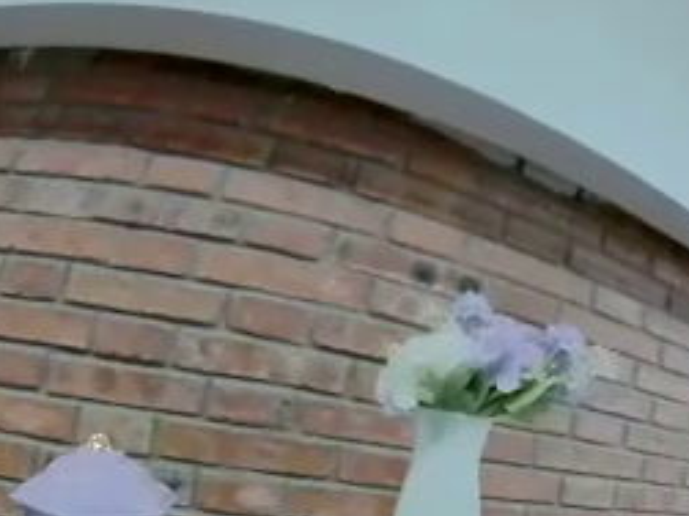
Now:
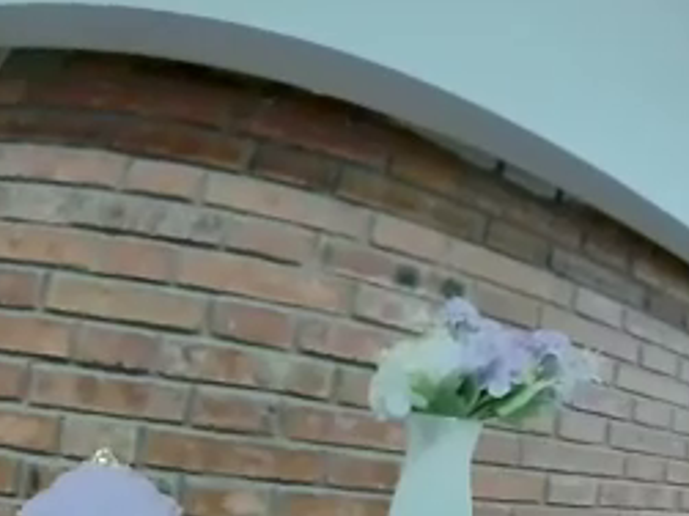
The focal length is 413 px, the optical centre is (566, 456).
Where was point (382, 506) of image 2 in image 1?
[391, 502]
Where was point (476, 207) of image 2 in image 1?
[495, 204]
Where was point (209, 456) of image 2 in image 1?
[223, 449]
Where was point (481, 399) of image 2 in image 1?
[490, 395]
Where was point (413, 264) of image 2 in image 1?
[430, 261]
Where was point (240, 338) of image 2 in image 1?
[255, 332]
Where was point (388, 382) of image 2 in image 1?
[395, 376]
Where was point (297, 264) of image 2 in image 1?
[314, 260]
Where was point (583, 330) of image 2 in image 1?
[602, 330]
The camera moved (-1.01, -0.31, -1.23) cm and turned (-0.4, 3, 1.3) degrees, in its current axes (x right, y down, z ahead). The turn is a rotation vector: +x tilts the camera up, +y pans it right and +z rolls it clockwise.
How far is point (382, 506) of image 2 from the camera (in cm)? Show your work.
Match in image 1: (391, 502)
Lens distortion: too large to triangulate
Estimated depth ≈ 57.3 cm
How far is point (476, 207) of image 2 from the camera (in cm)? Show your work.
Match in image 1: (495, 204)
Lens distortion: too large to triangulate
Estimated depth ≈ 61.0 cm
